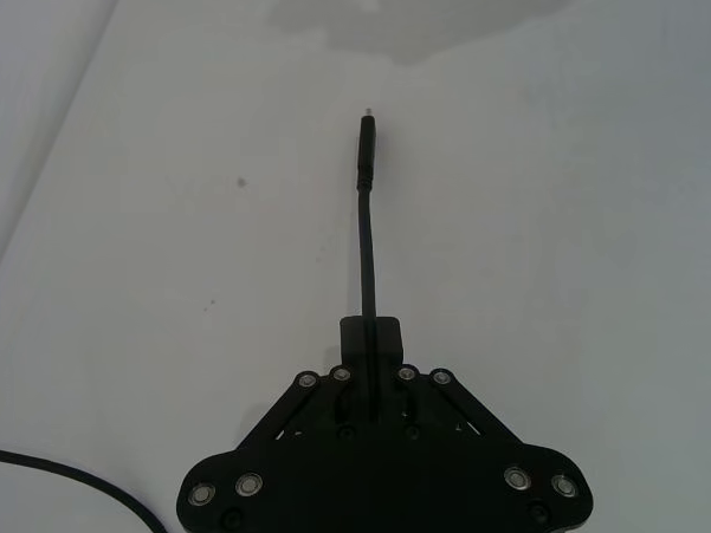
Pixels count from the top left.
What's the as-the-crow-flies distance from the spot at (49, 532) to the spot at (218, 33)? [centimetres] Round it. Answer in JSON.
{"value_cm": 28}
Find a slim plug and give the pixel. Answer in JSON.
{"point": [366, 145]}
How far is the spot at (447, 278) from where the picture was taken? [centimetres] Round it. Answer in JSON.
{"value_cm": 20}
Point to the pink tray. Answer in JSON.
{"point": null}
